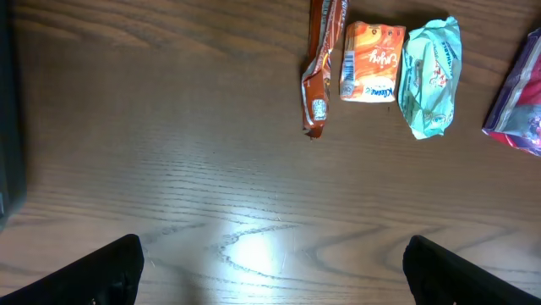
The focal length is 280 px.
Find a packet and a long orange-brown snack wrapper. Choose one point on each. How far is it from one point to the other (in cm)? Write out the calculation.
Packet: at (374, 41), depth ≈ 25.7 cm
Long orange-brown snack wrapper: at (327, 12), depth ≈ 24.6 cm
Difference across the image ≈ 5.1 cm
Depth difference = 25.7 - 24.6 = 1.1 cm
Straight-line distance = √(difference across the image² + depth difference²) = √(5.1² + 1.1²) = 5.2 cm
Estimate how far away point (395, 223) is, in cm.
34.3
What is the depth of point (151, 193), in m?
0.29
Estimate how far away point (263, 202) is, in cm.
31.3
